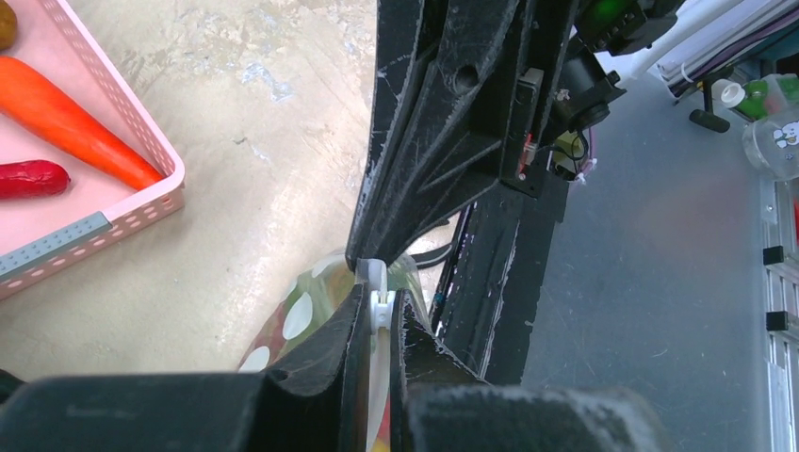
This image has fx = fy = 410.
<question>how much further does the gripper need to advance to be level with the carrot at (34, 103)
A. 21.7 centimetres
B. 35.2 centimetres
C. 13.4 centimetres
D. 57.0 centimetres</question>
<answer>A</answer>
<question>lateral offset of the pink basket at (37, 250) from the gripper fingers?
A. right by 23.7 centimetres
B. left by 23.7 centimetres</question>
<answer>B</answer>
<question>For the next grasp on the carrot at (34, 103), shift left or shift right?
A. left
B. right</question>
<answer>A</answer>
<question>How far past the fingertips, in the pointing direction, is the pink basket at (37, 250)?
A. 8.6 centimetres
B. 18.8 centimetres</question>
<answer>A</answer>
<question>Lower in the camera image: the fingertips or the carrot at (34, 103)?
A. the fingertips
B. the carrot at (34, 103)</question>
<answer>A</answer>
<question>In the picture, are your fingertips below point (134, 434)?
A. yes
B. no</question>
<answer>B</answer>
